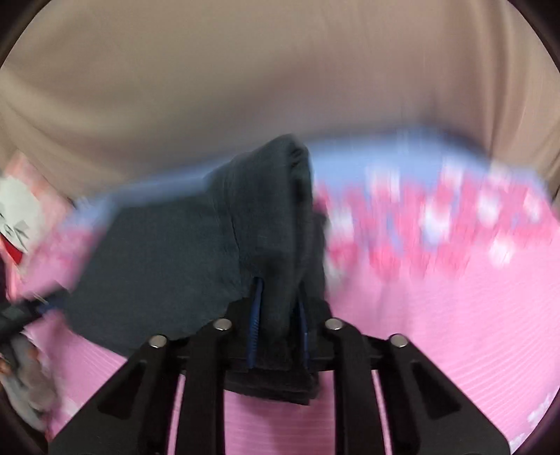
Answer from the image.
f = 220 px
Prompt: farther from camera: the point at (419, 228) than the point at (258, 310)?
Response: yes

Prompt: How much distance separates the camera from the point at (373, 184)?
Response: 209 millimeters

Prompt: Tell me how far into the scene the point at (130, 112) sits, measured from the camera.
Response: 177 millimeters

Prompt: what is distance of the point at (312, 63) to the camera
Response: 149 millimeters

Prompt: What's the distance between the point at (130, 112) and the point at (148, 140)?
Response: 52 millimeters

Prompt: Is the point at (148, 140) more than 500 millimeters from where the picture was taken?
Response: no

Prompt: Along the viewing direction, how far away is the point at (386, 210)?
Response: 186 millimeters

